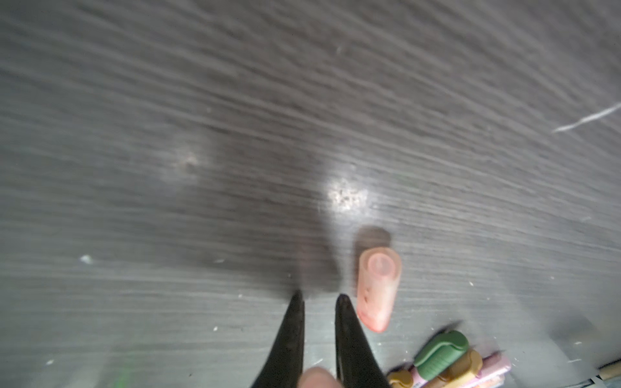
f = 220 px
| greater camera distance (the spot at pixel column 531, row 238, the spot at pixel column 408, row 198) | The spot at pixel column 531, row 238. |
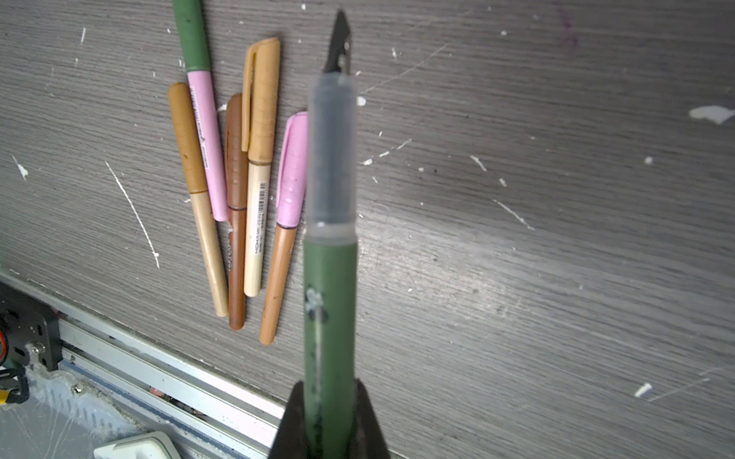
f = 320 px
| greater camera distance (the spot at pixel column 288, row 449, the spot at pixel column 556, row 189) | The spot at pixel column 556, row 189. |
